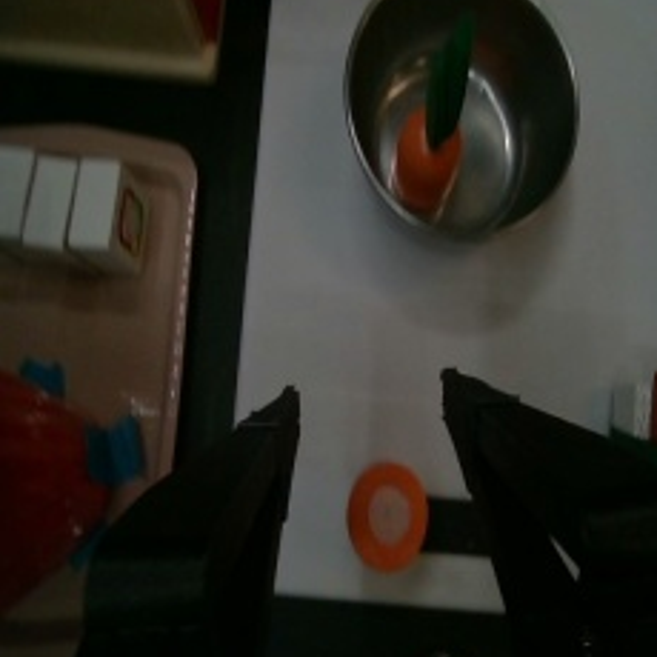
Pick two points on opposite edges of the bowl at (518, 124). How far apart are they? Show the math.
True size: about 12.0 cm
Opposite edges: (347, 98), (575, 98)
Size in pixels = 575 - 347 = 228 px
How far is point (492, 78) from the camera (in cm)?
26.8
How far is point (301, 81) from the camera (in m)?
0.281
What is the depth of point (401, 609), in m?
0.243
